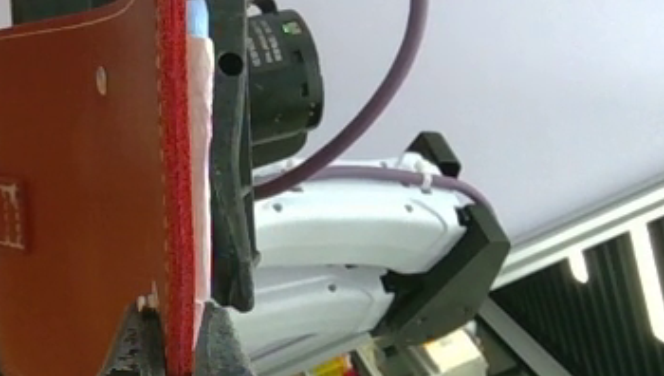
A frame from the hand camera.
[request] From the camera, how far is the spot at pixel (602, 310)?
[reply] Roughly 183.6 inches.
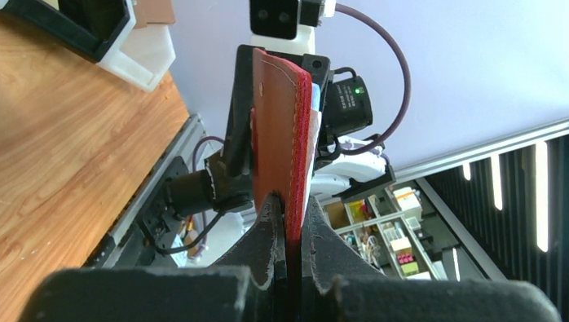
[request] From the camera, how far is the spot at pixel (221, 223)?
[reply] Roughly 29.6 inches.
